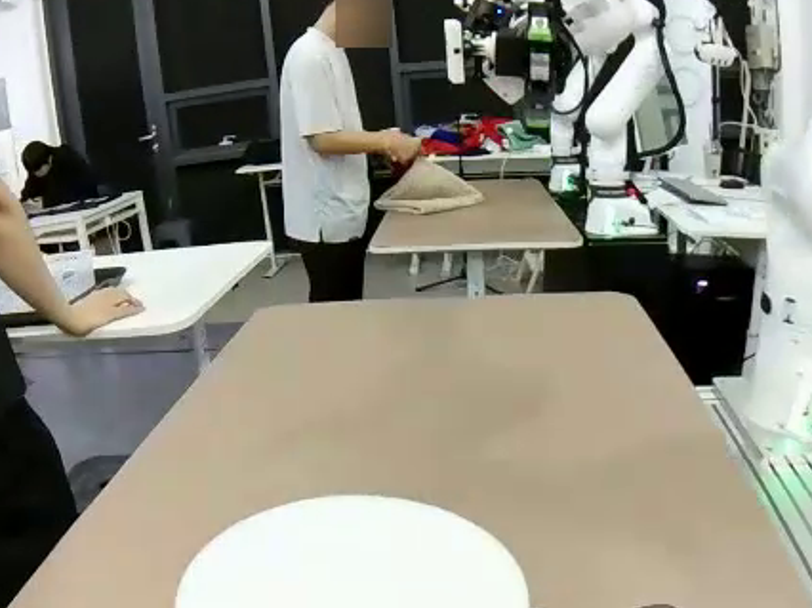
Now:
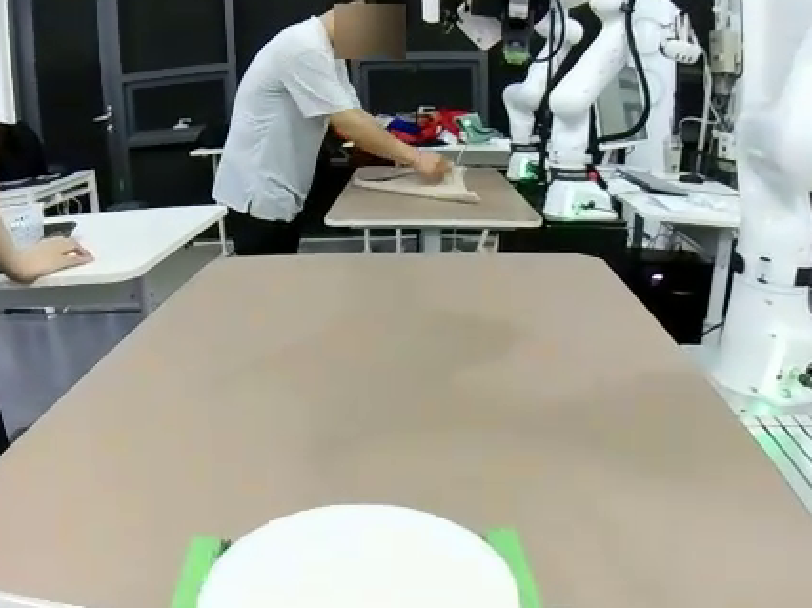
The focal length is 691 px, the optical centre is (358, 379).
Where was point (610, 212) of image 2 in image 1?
[651, 227]
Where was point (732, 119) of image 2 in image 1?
[773, 114]
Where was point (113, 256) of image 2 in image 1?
[163, 306]
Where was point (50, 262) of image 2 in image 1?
[102, 314]
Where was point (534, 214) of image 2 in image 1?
[575, 233]
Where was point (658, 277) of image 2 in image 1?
[703, 283]
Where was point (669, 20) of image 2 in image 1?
[703, 22]
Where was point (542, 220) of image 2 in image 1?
[583, 239]
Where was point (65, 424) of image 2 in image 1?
[126, 498]
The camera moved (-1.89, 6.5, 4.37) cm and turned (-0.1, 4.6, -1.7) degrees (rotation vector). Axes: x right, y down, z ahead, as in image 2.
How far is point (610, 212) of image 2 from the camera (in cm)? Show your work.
Same point in image 1: (651, 227)
Lens distortion: too large to triangulate
Depth ≈ 186.6 cm
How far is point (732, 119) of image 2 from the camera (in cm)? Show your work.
Same point in image 1: (773, 114)
Lens distortion: too large to triangulate
Depth ≈ 411.3 cm
